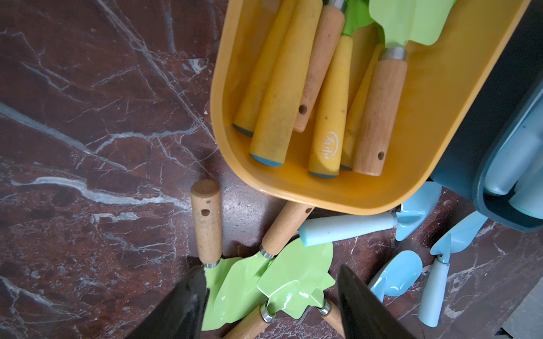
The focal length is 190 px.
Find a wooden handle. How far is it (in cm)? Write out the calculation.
Position in the image: (295, 213)
Endpoints: (276, 218), (295, 232)
Size in pixels = √((295 - 276)² + (232 - 218)²) = 24 px
Physical size ≈ 2.3 cm
Depth = focal length · physical size / size in pixels = 190 · 2.3 / 24 = 18.2 cm
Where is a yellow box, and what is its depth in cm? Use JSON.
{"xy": [449, 68], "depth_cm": 14.4}
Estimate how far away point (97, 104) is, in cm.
13.9
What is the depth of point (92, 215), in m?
0.164
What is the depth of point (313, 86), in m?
0.135
